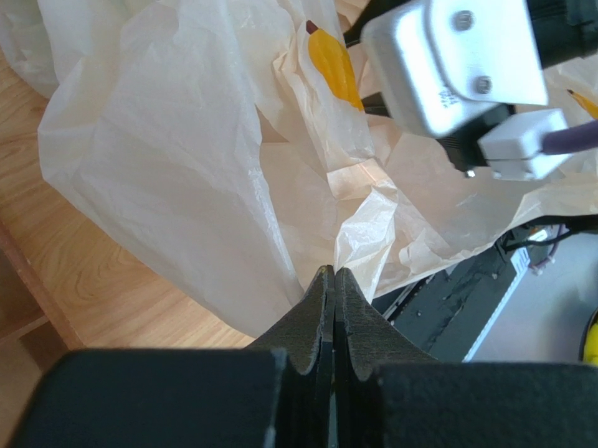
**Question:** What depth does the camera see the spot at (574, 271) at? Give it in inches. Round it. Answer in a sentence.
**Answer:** In camera coordinates, the spot at (574, 271) has a depth of 26 in.

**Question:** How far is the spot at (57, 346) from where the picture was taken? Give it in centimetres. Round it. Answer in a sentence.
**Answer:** The spot at (57, 346) is at a depth of 26 cm.

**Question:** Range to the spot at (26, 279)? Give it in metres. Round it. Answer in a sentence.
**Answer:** From the lens, the spot at (26, 279) is about 0.21 m away.

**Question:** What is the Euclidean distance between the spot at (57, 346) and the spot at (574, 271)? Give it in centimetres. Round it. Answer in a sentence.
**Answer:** As the crow flies, the spot at (57, 346) to the spot at (574, 271) is 74 cm.

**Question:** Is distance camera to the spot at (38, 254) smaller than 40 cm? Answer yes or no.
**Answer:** yes

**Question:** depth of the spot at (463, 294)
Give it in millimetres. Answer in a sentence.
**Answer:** In this image, the depth of the spot at (463, 294) is roughly 480 mm.

